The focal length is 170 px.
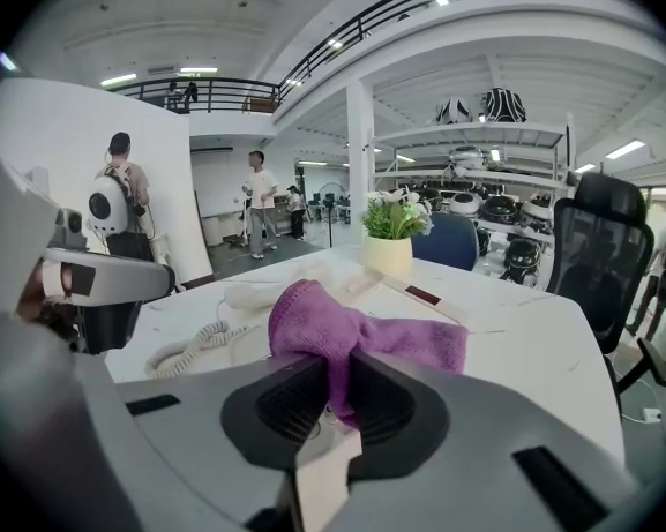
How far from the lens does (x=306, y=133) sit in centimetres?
371.0

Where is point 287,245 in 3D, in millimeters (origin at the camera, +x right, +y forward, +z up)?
(-989, 3755, 454)

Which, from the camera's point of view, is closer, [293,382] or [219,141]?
[293,382]

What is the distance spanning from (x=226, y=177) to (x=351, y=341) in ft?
17.31

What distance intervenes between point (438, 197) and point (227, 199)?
4.76 metres

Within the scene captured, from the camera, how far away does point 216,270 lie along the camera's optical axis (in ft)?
8.28

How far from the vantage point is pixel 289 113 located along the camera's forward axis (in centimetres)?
267.5

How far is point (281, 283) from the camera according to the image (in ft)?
1.24

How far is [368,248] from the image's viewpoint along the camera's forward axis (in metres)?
0.41

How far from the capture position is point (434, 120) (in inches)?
49.46

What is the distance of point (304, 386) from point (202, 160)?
209.39 inches

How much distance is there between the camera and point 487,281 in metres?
0.31

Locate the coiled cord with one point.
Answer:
[194, 345]

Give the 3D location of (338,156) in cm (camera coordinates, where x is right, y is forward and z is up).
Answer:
(16.4, 519.5, 363.1)

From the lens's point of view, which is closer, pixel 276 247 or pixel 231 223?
pixel 276 247

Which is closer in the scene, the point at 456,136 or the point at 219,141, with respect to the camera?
the point at 456,136

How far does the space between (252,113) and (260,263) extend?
3.52 meters

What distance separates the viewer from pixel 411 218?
0.33 m
